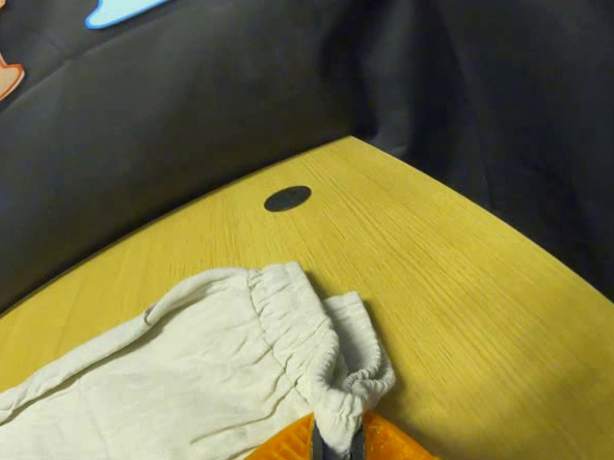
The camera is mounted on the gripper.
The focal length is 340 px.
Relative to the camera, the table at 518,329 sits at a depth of 15cm.
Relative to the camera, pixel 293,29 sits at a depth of 41cm.
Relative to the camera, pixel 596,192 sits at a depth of 35cm.
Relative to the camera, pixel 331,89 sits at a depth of 48cm.
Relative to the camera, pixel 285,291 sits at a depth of 21cm.
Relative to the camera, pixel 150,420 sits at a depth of 15cm.
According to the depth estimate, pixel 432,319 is 17cm from the camera.
